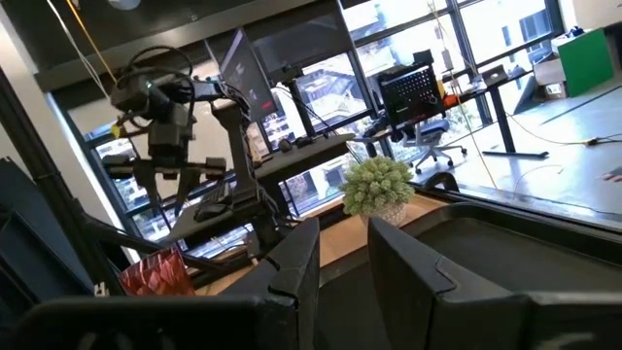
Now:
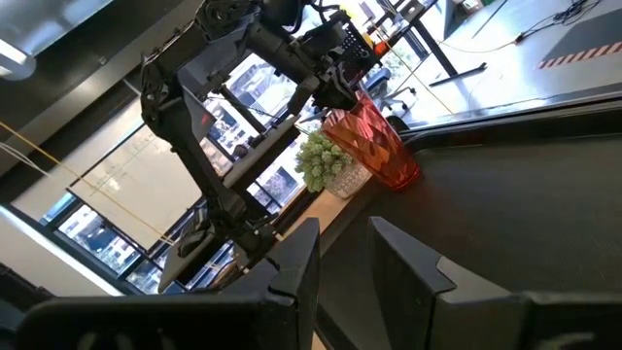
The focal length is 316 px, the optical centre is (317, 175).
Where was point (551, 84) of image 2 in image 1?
[610, 199]
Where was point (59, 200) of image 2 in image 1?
[107, 124]
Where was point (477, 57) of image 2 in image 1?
[542, 144]
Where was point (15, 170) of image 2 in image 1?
[84, 84]
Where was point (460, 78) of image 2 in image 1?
[516, 157]
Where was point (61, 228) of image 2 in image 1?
[97, 149]
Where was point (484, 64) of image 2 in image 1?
[546, 153]
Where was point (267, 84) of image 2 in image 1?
[327, 91]
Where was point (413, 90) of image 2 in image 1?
[464, 151]
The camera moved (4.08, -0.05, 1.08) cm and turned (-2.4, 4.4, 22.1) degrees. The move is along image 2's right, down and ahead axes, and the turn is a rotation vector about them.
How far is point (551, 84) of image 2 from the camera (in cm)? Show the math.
Match in image 1: (610, 199)
Lens distortion: small
Corrected for the turn = (610, 199) rotated by (2.4, -4.4, -22.1) degrees = (556, 84)
Parallax in x = 556 - 551 = 5 px, too small to triangulate
Depth by eye ~ 200.5 cm
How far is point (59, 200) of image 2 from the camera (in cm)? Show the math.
Match in image 1: (107, 124)
Lens distortion: small
Corrected for the turn = (107, 124) rotated by (2.4, -4.4, -22.1) degrees = (63, 200)
Parallax in x = 63 - 59 = 4 px, too small to triangulate
Depth by eye ~ 331.0 cm
